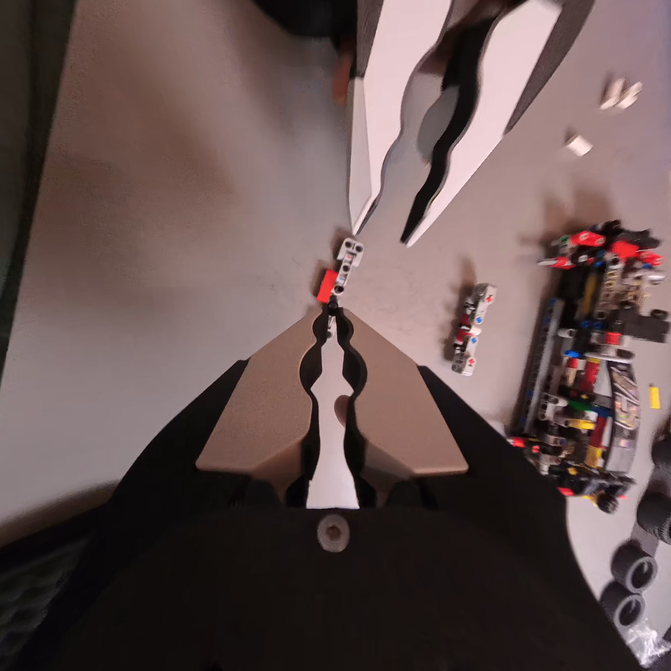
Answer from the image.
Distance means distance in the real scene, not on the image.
**Distance, the point at (x=221, y=302) to the point at (x=622, y=657)?**
Around 20.4 cm.

**Guess how far the point at (x=440, y=433) is from the lens.**
Around 7.2 cm.

**Which is closer: the point at (x=622, y=657), the point at (x=221, y=302)?**
The point at (x=622, y=657).

**Given the point at (x=355, y=464) and the point at (x=216, y=185), return the one closer to the camera.**
The point at (x=355, y=464).

**Report the depth value at the point at (x=310, y=111).**
Around 18.9 cm.

